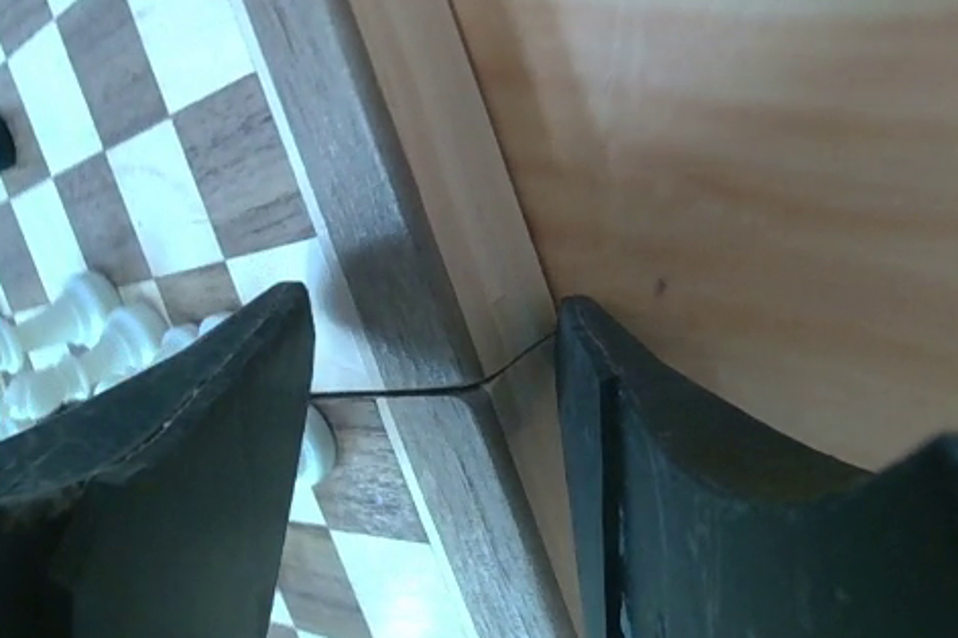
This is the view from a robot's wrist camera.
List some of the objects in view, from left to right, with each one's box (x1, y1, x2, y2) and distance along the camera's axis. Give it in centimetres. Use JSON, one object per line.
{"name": "white chess piece", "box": [16, 270, 120, 352], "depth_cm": 21.4}
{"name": "white chess piece", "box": [77, 305, 167, 386], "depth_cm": 20.2}

